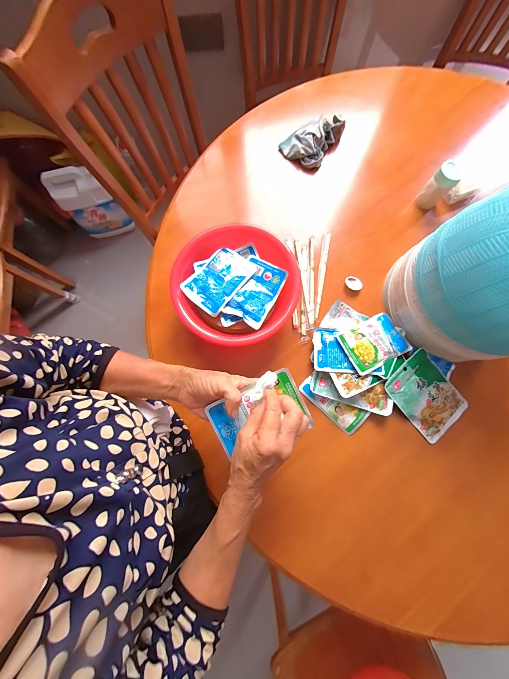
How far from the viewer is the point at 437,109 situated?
0.62 m

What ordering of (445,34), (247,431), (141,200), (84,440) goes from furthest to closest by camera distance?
(445,34) → (141,200) → (247,431) → (84,440)

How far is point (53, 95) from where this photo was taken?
21.47 inches

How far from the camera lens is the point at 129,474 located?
25.3 centimetres

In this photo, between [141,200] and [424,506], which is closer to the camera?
[424,506]

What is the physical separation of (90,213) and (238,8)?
3.133 feet

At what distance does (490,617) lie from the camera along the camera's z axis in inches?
15.18

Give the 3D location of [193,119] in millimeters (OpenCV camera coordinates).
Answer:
(-207, -751, 821)

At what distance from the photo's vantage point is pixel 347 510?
425mm

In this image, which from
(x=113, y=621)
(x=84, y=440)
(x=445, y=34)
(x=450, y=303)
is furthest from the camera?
(x=445, y=34)

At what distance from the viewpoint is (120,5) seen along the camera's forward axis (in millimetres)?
513

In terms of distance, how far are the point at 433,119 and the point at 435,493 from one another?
2.855 feet

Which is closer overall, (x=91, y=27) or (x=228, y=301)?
(x=228, y=301)

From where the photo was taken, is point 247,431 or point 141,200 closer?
point 247,431

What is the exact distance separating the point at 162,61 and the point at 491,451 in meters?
1.18

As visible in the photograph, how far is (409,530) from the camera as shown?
1.372 feet

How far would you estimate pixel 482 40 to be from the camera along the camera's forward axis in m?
0.95

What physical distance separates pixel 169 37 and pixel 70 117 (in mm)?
323

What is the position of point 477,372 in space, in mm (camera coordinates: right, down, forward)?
(449, 66, 483)

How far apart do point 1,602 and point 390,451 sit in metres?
0.50

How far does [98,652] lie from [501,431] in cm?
64.8

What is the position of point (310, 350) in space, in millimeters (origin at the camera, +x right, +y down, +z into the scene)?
(110, 21, 476)

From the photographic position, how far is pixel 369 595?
396 millimetres
